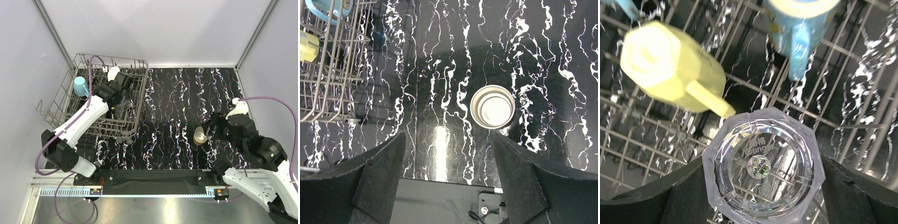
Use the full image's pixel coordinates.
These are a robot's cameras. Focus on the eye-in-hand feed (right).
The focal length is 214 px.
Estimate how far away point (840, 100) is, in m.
0.36
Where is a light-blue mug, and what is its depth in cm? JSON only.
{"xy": [799, 25], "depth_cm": 21.4}
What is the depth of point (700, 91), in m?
0.23
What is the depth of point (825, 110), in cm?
35.9
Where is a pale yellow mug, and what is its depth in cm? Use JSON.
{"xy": [669, 66], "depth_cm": 19.9}
